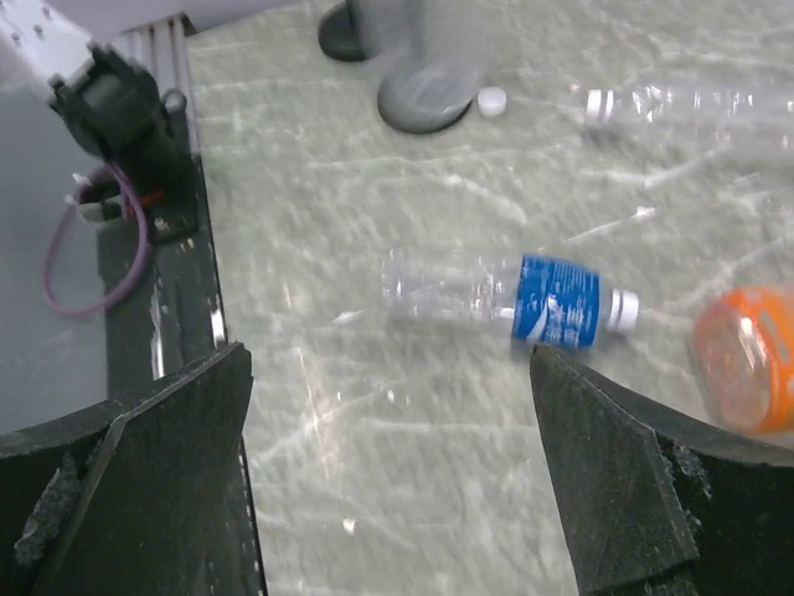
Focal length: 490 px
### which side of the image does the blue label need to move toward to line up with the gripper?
left

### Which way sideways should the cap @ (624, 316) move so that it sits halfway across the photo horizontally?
left

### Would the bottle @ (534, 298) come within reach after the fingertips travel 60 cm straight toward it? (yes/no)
yes

